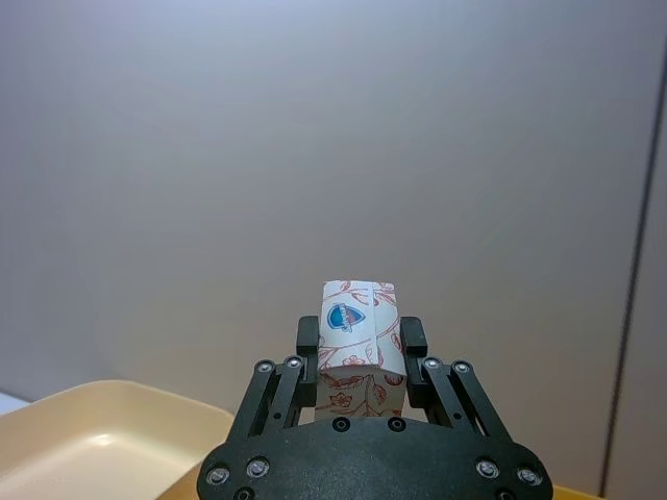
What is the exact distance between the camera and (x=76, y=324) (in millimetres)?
611

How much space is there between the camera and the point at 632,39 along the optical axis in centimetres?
36.1

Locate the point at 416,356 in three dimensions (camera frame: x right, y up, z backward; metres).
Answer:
(0.031, -0.041, -0.159)

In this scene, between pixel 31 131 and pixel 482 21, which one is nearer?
pixel 482 21

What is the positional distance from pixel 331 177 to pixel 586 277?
0.900 ft

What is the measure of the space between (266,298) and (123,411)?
0.282 metres

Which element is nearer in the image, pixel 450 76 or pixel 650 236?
pixel 650 236

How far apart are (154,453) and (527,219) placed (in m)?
0.541

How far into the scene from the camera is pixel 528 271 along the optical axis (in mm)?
398

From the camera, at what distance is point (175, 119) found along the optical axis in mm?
528

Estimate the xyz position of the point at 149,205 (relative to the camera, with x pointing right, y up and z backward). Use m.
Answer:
(-0.251, 0.060, -0.551)

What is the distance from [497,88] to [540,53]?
0.047 meters

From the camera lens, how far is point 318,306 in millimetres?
476

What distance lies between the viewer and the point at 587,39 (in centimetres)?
37.2

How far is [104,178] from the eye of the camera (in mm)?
573

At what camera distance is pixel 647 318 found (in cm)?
36.7

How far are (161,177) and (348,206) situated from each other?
0.264 m

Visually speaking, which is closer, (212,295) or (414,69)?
(414,69)

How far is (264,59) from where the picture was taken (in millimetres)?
482

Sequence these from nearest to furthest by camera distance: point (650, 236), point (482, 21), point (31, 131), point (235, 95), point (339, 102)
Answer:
point (650, 236) → point (482, 21) → point (339, 102) → point (235, 95) → point (31, 131)

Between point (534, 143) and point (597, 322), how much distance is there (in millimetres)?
180

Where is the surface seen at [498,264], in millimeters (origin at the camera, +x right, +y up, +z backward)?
(162, -14, -407)

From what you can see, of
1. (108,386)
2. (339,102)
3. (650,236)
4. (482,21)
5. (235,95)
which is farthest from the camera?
(108,386)
